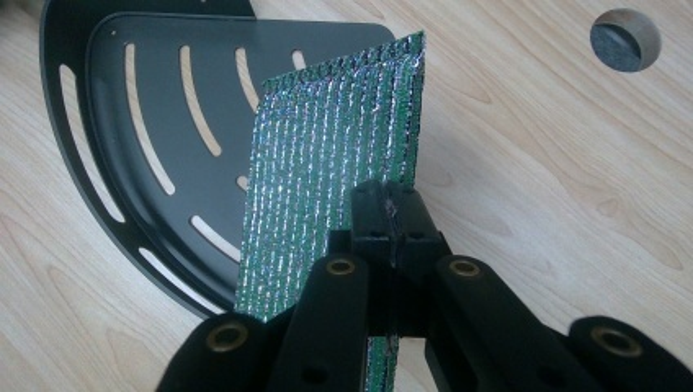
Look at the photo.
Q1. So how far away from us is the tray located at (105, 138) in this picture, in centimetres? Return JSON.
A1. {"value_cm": 24.3}

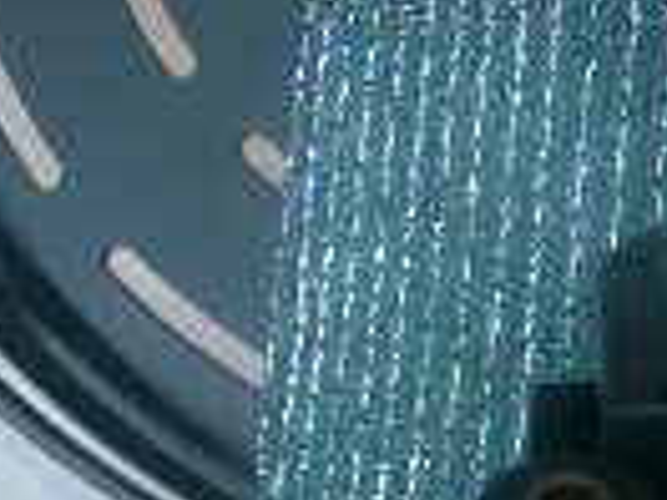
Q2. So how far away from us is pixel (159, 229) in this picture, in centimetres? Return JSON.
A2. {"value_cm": 27.0}

